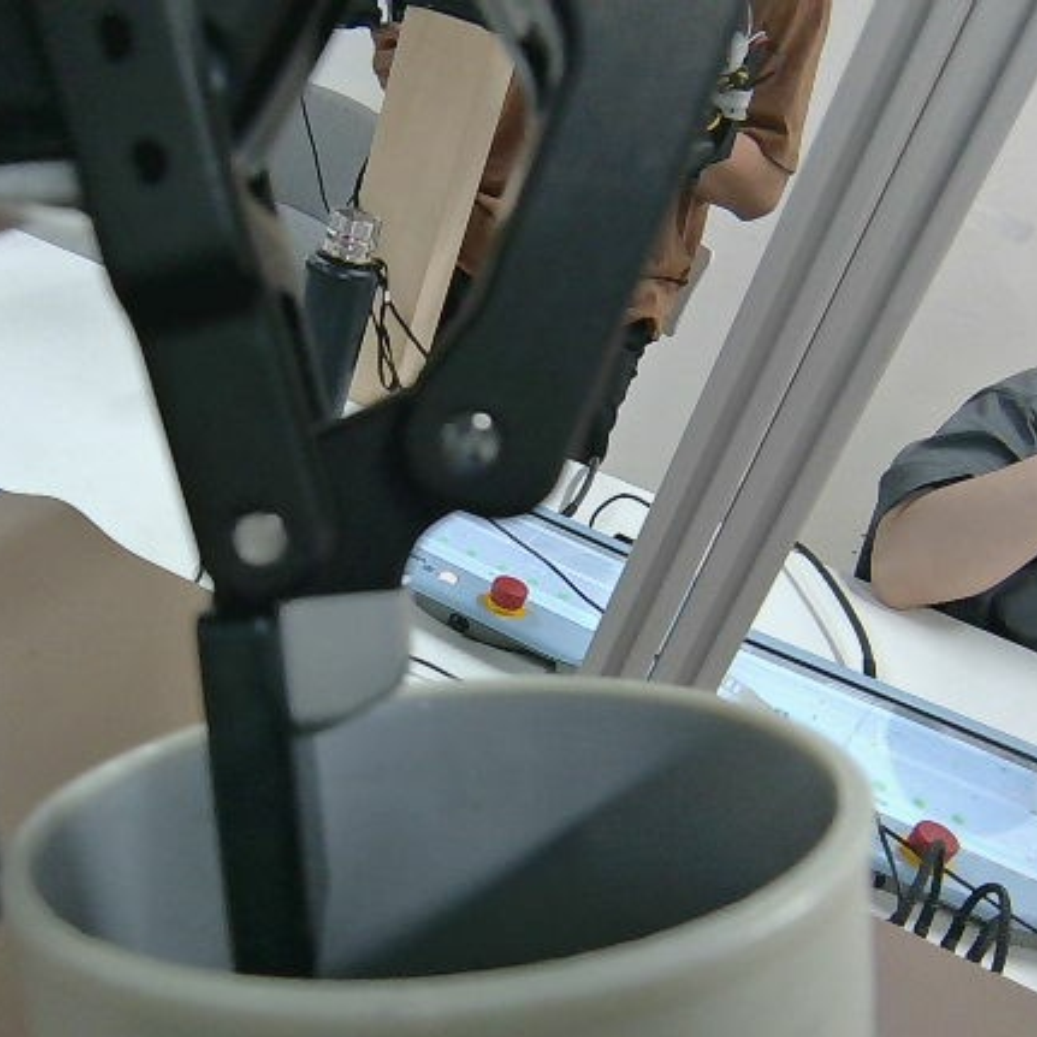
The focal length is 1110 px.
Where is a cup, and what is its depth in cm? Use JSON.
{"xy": [650, 985], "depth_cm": 9.1}
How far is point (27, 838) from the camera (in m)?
0.13
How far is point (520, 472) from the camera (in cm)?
10.3
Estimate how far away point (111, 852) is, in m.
0.14
